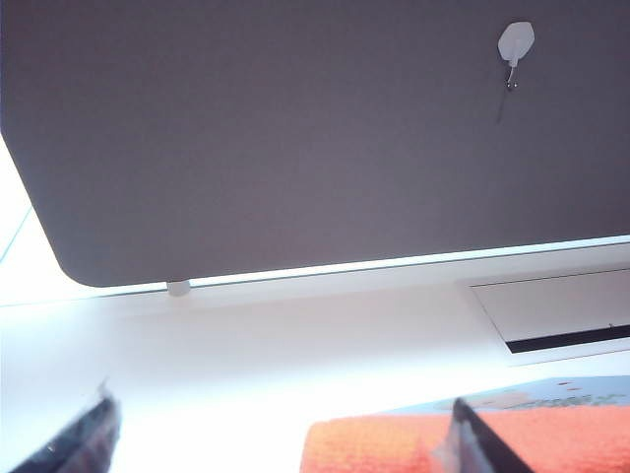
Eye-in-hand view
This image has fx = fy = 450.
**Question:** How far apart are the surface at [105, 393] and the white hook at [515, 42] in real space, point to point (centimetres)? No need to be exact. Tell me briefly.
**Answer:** Close to 46 cm.

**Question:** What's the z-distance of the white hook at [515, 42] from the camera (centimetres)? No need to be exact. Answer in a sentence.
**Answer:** The white hook at [515, 42] sits about 37 cm away.

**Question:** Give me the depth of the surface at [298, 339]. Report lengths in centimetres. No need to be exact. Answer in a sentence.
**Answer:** The surface at [298, 339] sits about 44 cm away.

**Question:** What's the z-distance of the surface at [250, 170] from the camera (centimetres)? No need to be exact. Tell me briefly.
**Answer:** Looks like 40 cm.

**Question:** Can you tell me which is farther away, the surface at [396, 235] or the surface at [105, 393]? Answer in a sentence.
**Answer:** The surface at [396, 235] is deeper.

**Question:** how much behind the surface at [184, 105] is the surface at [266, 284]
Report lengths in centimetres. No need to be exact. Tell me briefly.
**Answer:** Something like 14 cm.

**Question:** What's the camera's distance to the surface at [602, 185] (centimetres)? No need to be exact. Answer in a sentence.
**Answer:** The depth is 49 cm.

